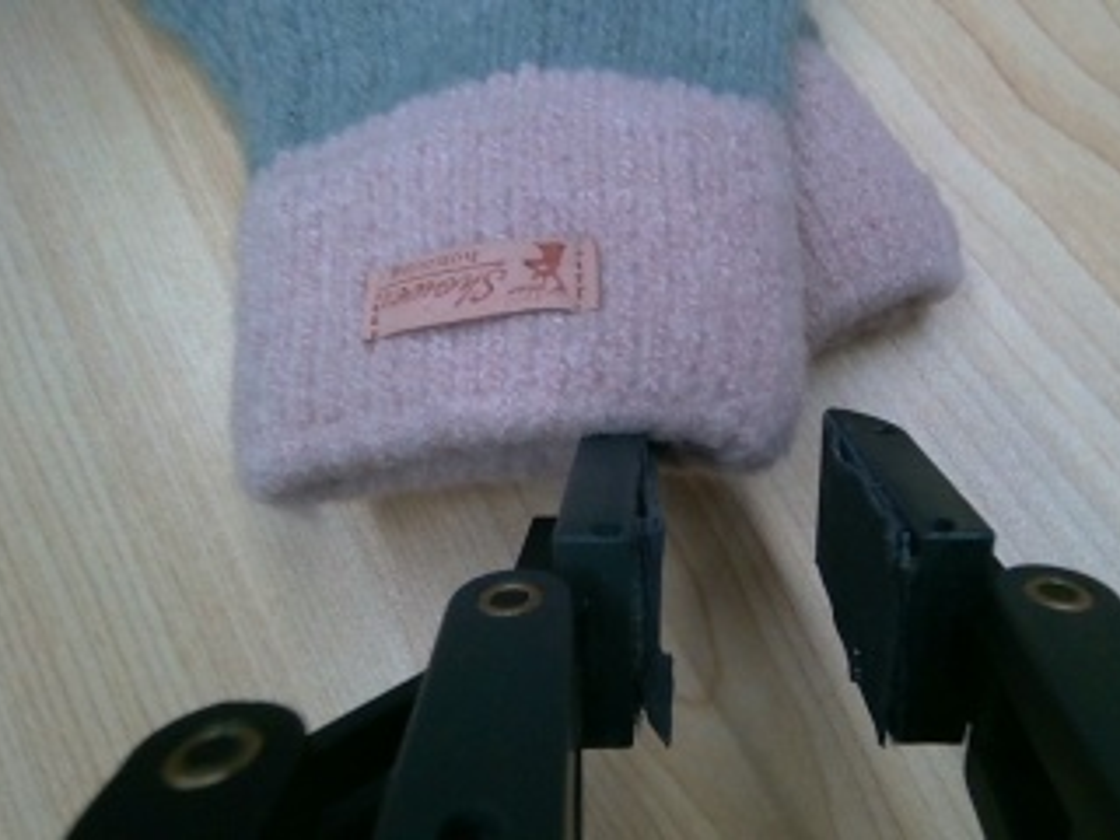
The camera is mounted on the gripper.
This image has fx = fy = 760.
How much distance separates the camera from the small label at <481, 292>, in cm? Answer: 10.7 cm
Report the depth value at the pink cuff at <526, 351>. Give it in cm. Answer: 10.5 cm
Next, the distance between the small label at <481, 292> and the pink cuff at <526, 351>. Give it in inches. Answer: 0.4 in
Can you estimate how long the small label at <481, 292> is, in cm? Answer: 3.4 cm
